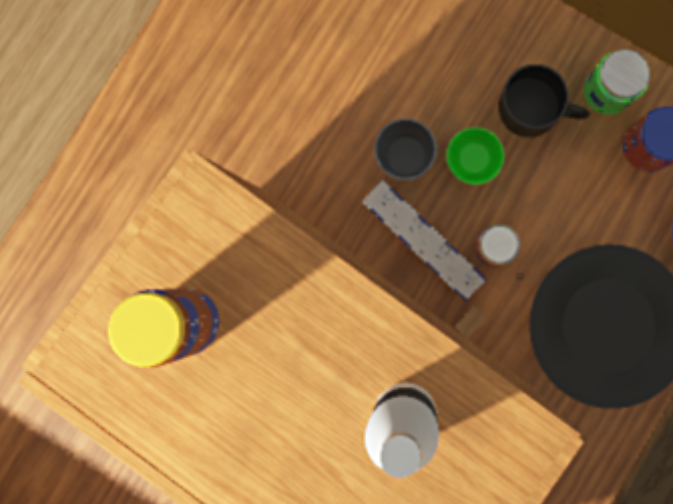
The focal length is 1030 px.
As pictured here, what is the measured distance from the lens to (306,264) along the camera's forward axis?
100.4cm

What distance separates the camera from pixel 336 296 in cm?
100.0

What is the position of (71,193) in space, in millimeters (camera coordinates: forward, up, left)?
(1483, 83, 370)

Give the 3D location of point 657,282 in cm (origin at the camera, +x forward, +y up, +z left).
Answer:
(139.9, -4.3, -44.5)

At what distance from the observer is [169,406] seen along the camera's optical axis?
3.317ft

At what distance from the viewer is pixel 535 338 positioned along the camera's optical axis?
1406 millimetres

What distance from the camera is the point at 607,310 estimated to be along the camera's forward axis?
4.633 ft

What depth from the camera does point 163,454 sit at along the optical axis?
101.0 cm

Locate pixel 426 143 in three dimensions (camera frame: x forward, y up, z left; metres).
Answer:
(1.405, 0.149, -0.124)

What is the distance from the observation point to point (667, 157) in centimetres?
128.7

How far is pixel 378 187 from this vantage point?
1.409 metres

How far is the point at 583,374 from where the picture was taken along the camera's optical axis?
55.46 inches
